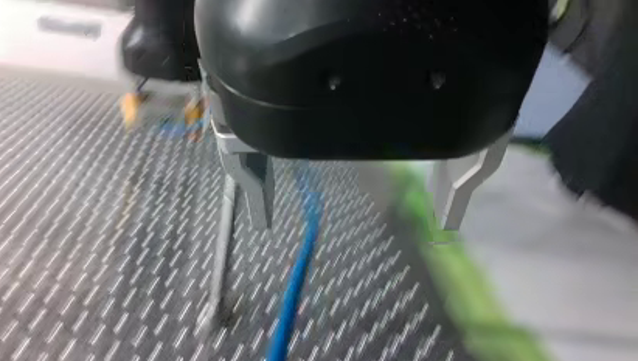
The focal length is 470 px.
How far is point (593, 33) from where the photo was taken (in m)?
0.954

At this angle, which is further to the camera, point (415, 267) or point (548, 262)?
point (548, 262)

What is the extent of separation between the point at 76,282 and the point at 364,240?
0.202 meters

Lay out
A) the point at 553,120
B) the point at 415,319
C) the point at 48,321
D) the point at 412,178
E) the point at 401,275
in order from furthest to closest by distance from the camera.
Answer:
the point at 553,120, the point at 412,178, the point at 401,275, the point at 415,319, the point at 48,321

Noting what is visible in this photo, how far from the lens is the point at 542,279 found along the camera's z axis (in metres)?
0.376

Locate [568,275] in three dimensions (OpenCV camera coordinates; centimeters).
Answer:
(20.9, 7.9, 39.4)

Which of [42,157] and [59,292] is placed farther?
[42,157]

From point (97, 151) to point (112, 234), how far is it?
146mm

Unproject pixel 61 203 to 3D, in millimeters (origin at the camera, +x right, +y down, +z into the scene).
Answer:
(-185, 17, 340)

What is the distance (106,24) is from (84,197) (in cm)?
80.1

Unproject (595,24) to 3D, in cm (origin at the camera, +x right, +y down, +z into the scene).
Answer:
(55.2, -31.3, 95.1)

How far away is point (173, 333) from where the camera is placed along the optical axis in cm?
24.6

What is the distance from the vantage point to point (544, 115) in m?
0.832

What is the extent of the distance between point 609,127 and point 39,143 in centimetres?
68.2

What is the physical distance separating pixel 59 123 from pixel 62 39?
2.172 ft

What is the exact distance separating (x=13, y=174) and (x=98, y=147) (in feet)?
0.274

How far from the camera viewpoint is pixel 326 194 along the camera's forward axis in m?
0.437

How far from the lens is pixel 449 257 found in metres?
0.374

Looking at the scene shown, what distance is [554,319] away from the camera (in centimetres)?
32.6

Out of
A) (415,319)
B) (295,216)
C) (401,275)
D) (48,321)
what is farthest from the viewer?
(295,216)

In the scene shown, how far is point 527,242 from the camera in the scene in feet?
1.427

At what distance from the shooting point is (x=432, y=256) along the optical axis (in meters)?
0.370

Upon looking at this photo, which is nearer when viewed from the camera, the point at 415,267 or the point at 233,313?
the point at 233,313
